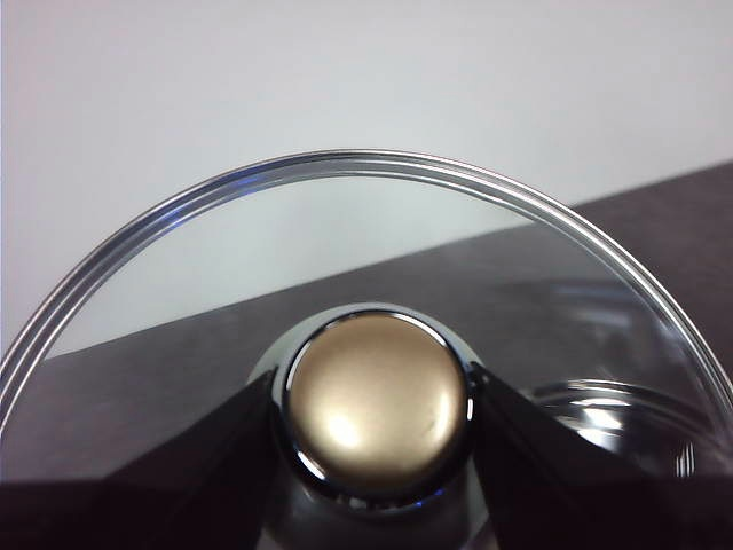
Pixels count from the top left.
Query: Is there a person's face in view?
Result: No, there isn't
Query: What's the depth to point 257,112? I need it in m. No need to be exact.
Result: 0.72 m.
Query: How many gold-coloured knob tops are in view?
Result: Just one
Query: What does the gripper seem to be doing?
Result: It seems to be grasping a clear lid by its knob, to lift it or set it down.
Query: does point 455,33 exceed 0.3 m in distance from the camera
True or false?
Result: True.
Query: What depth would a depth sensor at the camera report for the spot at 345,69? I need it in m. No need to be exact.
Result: 0.71 m.
